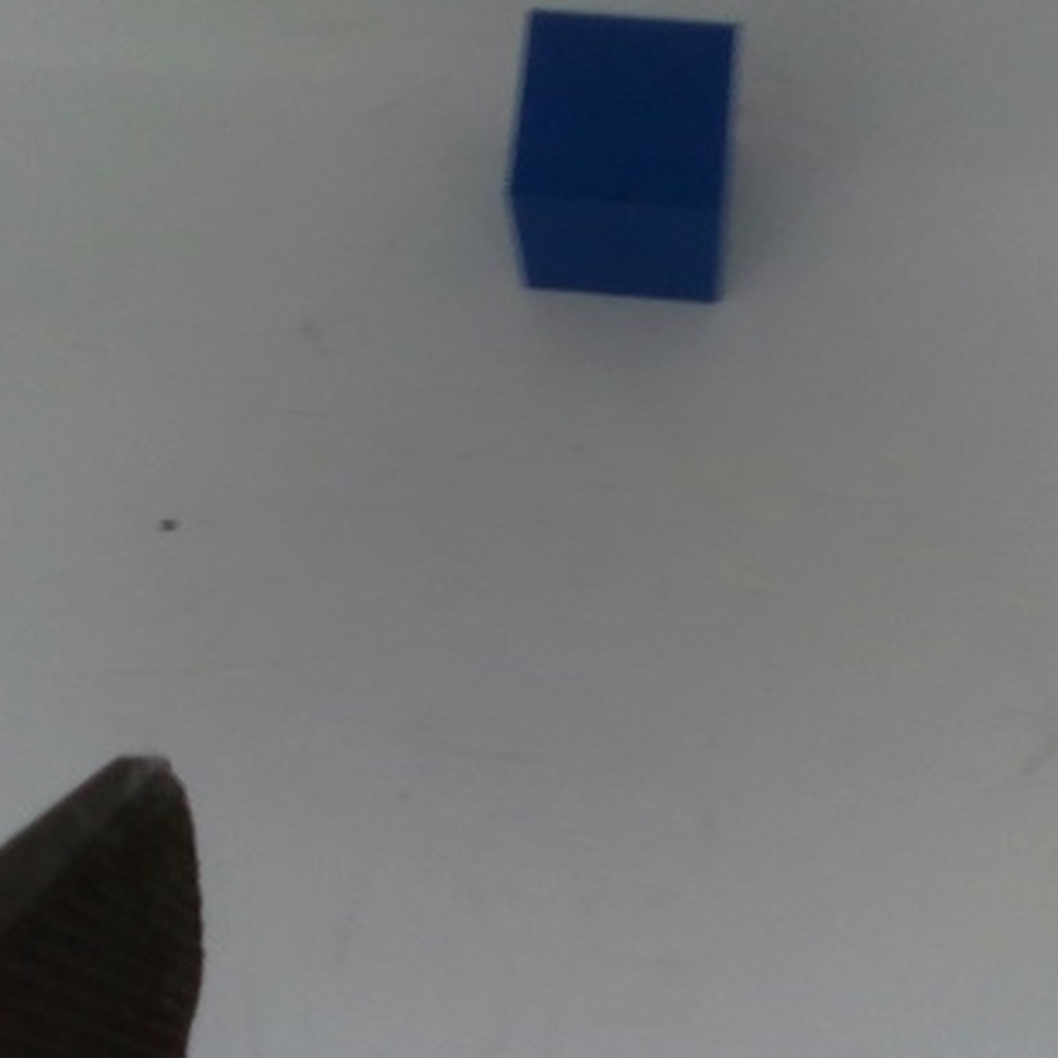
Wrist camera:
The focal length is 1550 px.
To pick up the blue cube, how wide is it across? Use inches.
about 2.0 inches

What distance separates the blue cube from the camera? Use inches.
about 14.3 inches

